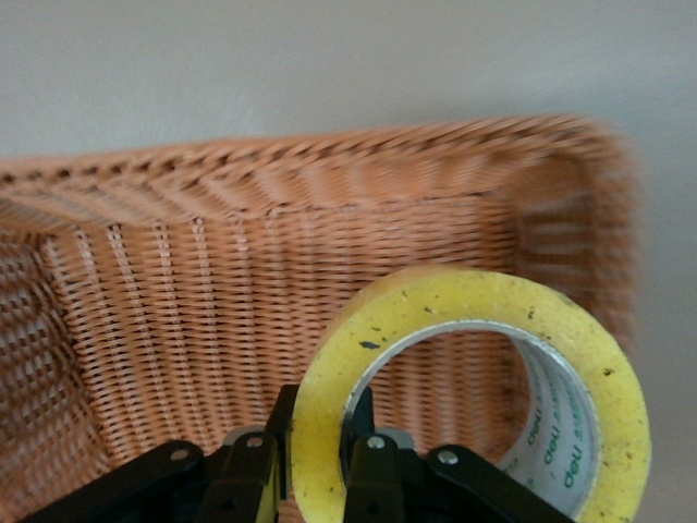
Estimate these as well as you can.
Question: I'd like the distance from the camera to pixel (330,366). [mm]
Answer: About 135 mm

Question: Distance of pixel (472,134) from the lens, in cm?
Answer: About 17.3 cm

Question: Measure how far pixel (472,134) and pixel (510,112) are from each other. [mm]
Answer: About 77 mm

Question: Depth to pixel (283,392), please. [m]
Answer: About 0.152 m

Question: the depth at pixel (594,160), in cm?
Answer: About 18.0 cm

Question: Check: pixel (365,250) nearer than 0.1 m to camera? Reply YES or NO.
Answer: NO

